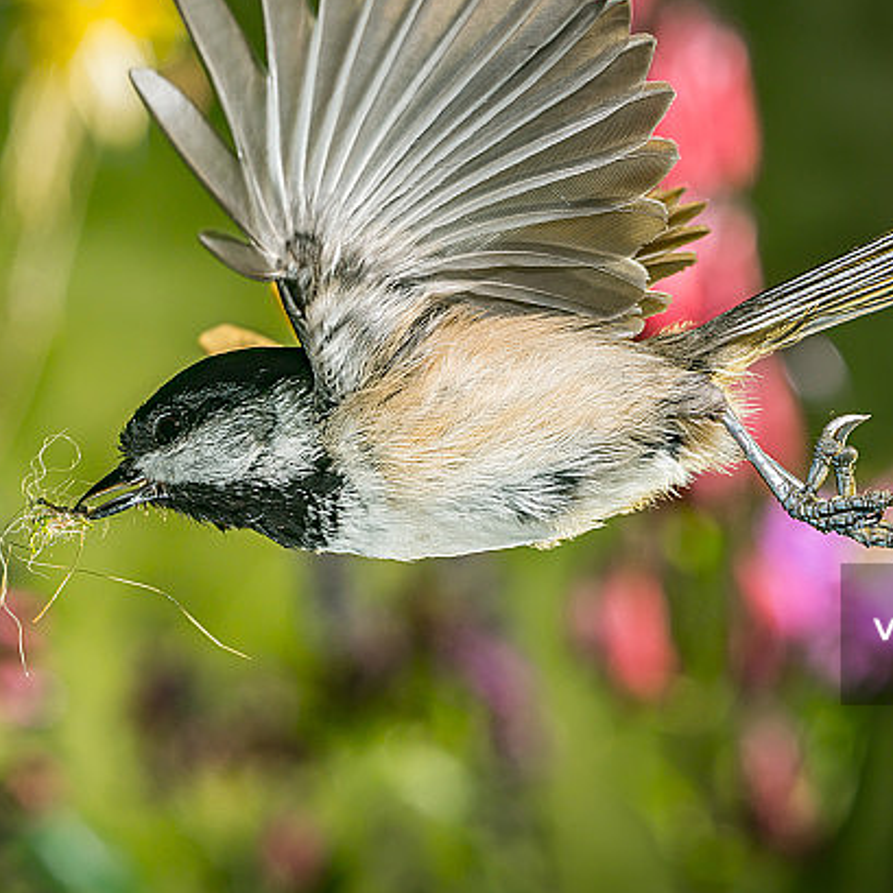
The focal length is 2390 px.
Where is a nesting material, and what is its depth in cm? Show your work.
Position in the image: (57, 531)
Opposite edges: (20, 485), (236, 656)
Size in pixels = sqrt((236 - 20)**2 + (656 - 485)**2) = 275 px
Actual size ~ 3.3 cm
Depth = focal length * actual size / size in pixels = 2390 * 3.3 / 275 = 28.7 cm
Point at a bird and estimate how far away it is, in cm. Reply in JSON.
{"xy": [477, 249], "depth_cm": 29.1}
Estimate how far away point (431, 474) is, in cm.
28.2
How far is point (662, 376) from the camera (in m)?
0.302
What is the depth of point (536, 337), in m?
0.297
